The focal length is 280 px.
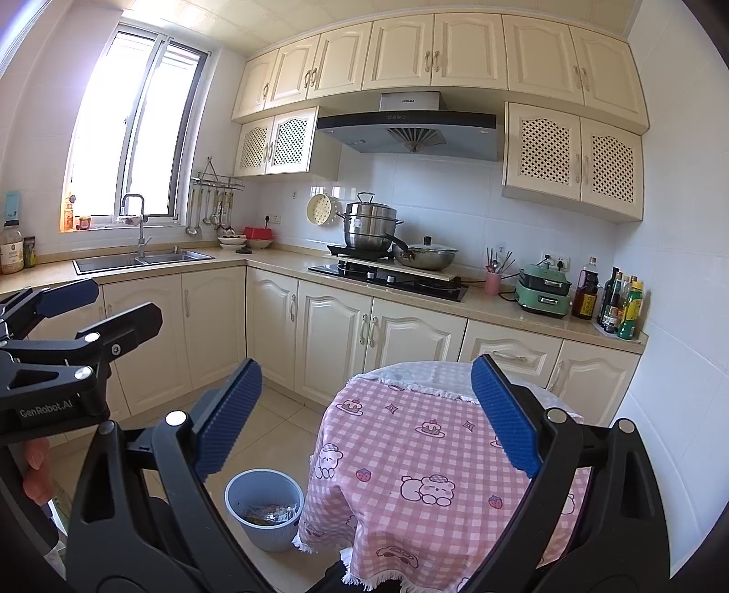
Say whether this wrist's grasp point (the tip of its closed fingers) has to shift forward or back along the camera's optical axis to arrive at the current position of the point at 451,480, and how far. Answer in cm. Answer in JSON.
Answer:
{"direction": "forward", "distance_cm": 20.3}

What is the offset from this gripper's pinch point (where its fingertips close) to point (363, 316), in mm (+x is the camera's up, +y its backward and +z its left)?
(-117, -1100, 13)

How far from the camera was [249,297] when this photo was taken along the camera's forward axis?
61.23 inches

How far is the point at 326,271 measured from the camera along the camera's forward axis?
1408mm

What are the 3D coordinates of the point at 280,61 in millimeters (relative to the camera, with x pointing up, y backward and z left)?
(1540, -1461, 604)

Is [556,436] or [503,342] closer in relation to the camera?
[556,436]

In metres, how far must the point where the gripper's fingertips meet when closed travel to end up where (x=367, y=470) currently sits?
0.326

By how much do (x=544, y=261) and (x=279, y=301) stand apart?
1.462m

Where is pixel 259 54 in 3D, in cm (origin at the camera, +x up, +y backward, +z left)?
(177.0, -153.6, 83.7)

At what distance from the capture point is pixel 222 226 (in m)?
1.897

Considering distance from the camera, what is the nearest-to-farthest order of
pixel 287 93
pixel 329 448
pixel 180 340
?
pixel 329 448, pixel 180 340, pixel 287 93

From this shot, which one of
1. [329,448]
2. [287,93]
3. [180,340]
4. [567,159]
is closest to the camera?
[329,448]

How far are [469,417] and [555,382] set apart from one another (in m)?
0.684

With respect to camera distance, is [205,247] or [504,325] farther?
[205,247]

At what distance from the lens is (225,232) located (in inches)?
75.38

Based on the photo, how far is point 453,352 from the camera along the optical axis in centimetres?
107.0

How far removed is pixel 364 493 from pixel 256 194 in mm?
2272

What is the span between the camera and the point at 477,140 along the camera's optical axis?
113.7 centimetres

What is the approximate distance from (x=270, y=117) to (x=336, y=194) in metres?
0.768

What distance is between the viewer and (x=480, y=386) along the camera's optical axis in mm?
110

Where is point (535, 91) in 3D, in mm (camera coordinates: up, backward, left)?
(853, -873, -757)

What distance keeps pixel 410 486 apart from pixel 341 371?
40.74 inches

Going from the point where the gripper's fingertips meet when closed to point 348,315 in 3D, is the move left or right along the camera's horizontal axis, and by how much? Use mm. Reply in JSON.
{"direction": "left", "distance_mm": 83}

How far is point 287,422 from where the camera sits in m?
1.330

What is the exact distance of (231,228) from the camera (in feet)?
6.463

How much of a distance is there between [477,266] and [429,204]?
455 mm
